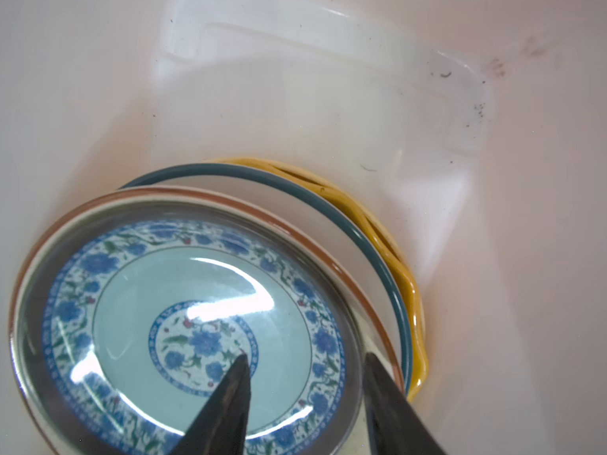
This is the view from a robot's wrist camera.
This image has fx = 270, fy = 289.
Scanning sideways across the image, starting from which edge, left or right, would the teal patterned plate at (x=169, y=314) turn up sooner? left
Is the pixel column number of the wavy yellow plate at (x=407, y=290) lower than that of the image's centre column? no
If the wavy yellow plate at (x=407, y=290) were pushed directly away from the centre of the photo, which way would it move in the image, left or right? right
